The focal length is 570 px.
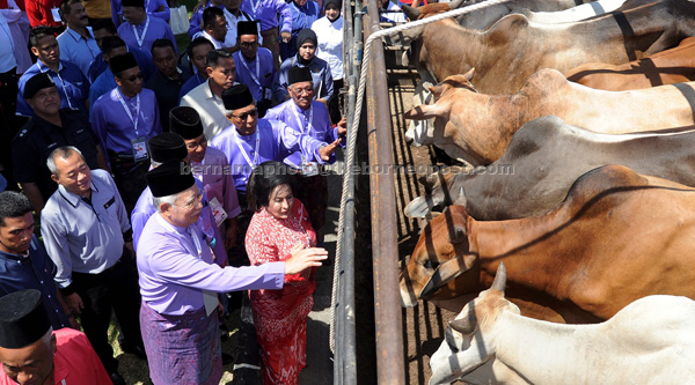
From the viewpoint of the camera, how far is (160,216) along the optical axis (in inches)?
112

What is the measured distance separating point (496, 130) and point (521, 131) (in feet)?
1.69

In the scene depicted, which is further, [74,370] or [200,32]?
[200,32]

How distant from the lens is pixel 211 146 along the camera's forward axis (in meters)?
3.94

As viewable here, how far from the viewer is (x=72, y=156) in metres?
3.25

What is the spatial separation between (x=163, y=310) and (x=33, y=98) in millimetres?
2064

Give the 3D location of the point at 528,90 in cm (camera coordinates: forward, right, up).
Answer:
(392, 125, 70)

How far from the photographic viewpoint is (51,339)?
234 centimetres

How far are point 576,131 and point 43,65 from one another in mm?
4275

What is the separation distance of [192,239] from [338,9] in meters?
4.44

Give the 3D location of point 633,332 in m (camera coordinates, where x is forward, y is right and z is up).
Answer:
(2.13, 1.07, -0.52)

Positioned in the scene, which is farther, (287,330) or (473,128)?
(473,128)

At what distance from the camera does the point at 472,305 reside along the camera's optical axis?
8.14ft

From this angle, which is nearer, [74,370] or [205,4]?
[74,370]

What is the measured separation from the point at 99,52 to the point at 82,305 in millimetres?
3091

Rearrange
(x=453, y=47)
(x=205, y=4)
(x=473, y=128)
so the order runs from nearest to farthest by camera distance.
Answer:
(x=473, y=128) → (x=453, y=47) → (x=205, y=4)

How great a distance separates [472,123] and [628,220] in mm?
1645

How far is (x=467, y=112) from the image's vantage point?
4.16 metres

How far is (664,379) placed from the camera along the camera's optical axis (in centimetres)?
207

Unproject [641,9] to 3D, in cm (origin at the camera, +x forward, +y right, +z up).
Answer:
(454, 234, 146)

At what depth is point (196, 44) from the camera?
4.98m

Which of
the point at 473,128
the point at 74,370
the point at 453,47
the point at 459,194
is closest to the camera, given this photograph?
the point at 74,370

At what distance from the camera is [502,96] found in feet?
13.6
